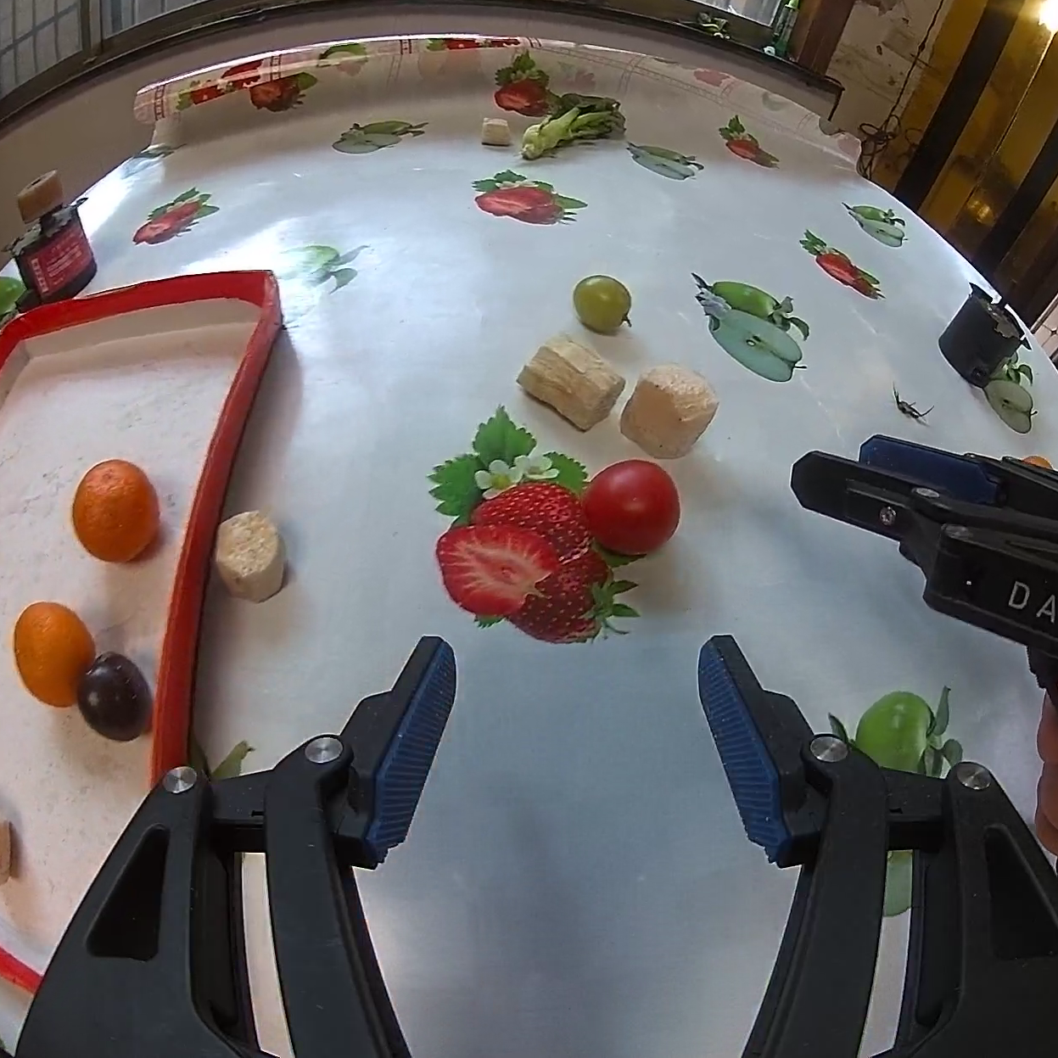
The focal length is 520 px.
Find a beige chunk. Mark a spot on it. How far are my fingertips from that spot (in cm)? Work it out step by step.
Where the fingertips would meet: pixel (573, 647), depth ≈ 13.1 cm
Beige chunk: pixel (566, 374), depth ≈ 19.4 cm
Forward = object depth - fingertip depth = 19.4 - 13.1 = 6.3 cm
Right of the fingertips ≈ -0.3 cm
Down from the fingertips ≈ -8.7 cm
Distance = √(forward² + right² + down²) = √(6.3² + (-0.3)² + (-8.7)²) = 10.7 cm
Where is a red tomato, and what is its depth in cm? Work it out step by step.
Pixel: (632, 508)
Opposite edges: (587, 523), (677, 493)
Span in the image = √((677 - 587)² + (523 - 493)²) = 95 px
Physical span ≈ 3.2 cm
Depth = focal length × physical span / span in the image = 520 × 3.2 / 95 = 17.5 cm
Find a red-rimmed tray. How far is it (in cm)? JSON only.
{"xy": [146, 362], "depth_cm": 18.3}
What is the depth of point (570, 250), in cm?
28.0
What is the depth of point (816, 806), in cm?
6.6
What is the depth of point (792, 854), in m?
0.061
